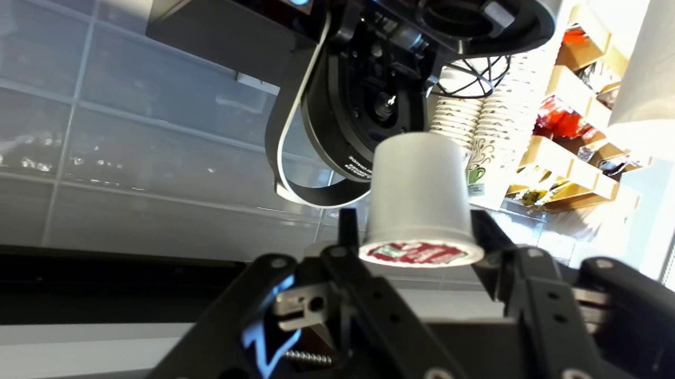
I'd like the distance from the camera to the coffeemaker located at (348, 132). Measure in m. 0.27 m
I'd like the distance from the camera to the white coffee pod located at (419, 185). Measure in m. 0.15 m
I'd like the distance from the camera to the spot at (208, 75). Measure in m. 0.57 m
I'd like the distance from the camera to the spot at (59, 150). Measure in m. 0.49 m
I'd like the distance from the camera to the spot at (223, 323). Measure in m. 0.09 m
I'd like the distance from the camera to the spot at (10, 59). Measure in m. 0.45 m
